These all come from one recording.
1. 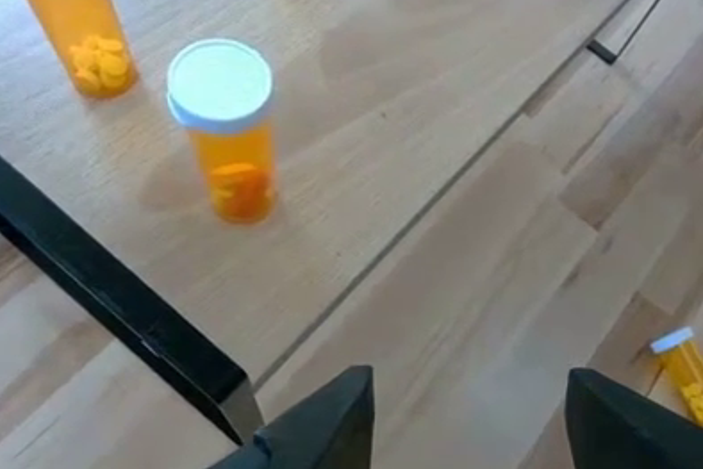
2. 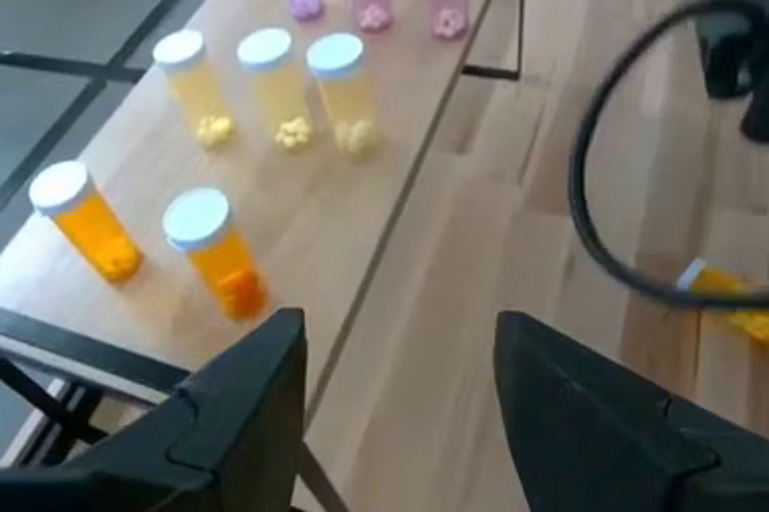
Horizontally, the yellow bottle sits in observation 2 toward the left.
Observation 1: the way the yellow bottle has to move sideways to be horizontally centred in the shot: right.
